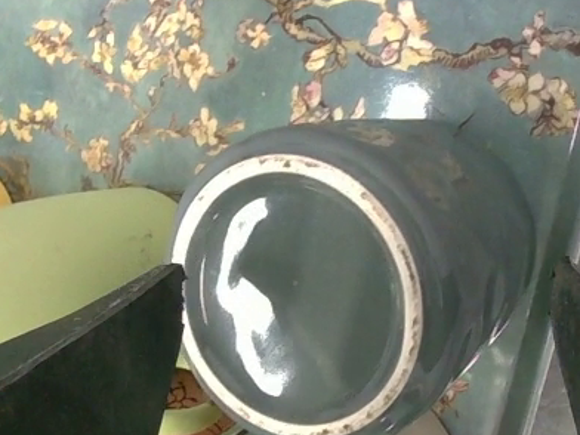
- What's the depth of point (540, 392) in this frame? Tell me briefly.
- Around 8 in.
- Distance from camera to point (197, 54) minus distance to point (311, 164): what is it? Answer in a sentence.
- Point (197, 54) sits 5 in further back.
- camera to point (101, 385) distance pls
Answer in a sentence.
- The depth is 4 in.
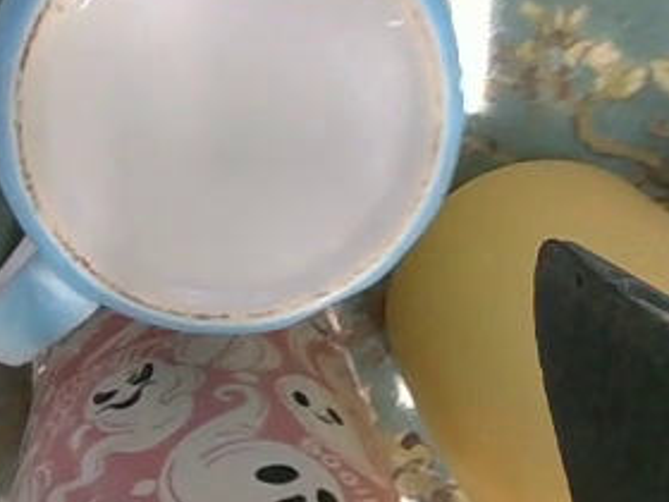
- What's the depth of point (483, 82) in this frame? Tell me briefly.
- Around 10 in.
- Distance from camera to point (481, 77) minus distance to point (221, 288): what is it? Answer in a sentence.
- Point (481, 77) sits 3 in further back.
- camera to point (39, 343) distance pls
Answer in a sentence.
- The depth is 8 in.
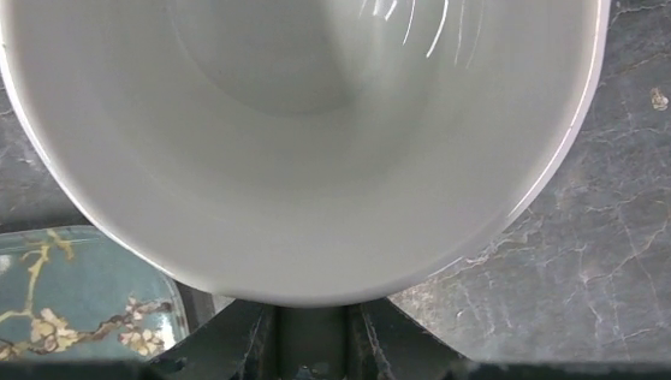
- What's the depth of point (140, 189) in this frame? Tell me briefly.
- Around 4 in.
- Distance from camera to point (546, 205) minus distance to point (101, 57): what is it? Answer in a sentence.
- Point (546, 205) sits 6 in further back.
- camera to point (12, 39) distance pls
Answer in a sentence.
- The depth is 3 in.
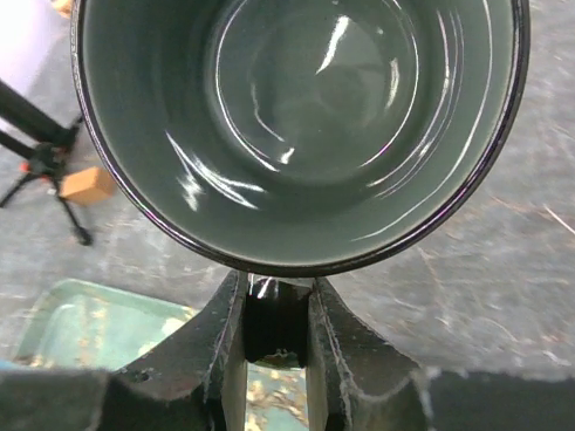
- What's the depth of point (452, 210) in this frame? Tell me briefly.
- Around 4 in.
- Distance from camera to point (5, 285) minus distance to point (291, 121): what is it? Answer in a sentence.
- Point (5, 285) sits 16 in further back.
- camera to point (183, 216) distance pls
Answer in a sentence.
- The depth is 4 in.
